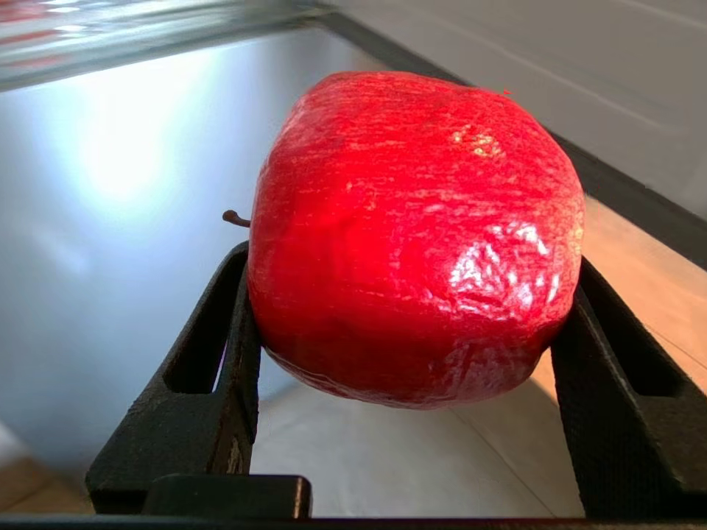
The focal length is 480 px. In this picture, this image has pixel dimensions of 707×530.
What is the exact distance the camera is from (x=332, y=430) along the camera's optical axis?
1.085m

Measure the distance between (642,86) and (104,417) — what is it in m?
0.890

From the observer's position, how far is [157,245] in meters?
0.683

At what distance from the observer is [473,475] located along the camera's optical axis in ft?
3.335

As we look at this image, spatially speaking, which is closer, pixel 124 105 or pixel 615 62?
pixel 615 62

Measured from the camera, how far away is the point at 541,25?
334 millimetres

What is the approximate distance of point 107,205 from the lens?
606 mm

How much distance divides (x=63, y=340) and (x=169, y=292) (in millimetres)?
156

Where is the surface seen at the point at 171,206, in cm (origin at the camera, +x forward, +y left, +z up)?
(66.0, 25.3, 8.1)

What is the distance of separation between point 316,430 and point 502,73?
2.986 feet

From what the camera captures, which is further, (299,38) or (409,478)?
(409,478)

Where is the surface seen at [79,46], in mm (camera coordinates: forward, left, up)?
(550, 317, 253)

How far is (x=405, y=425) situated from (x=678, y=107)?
0.945m

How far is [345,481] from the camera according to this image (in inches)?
39.63

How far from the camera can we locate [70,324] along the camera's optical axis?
26.49 inches

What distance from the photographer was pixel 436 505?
3.182ft

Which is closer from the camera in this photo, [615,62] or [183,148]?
[615,62]
